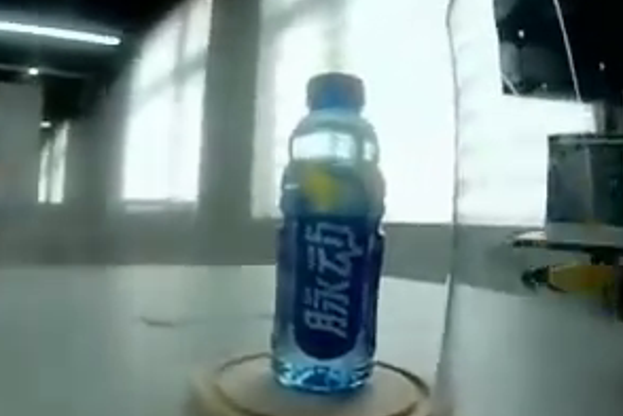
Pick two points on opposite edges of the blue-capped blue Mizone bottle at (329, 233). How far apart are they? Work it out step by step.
Real size ≈ 6.6 cm
Edges: (277, 230), (381, 237)
Apparent size = √((381 - 277)² + (237 - 230)²) = 104 px
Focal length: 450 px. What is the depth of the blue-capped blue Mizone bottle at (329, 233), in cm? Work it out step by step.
Distance = focal length × real size / apparent size = 450 × 6.6 / 104 = 28.6 cm
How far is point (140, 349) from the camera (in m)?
0.418
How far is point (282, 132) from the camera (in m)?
2.444
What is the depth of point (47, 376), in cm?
31.2
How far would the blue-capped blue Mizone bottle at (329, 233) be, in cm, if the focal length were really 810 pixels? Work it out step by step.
Distance = focal length × real size / apparent size = 810 × 6.6 / 104 = 51.4 cm
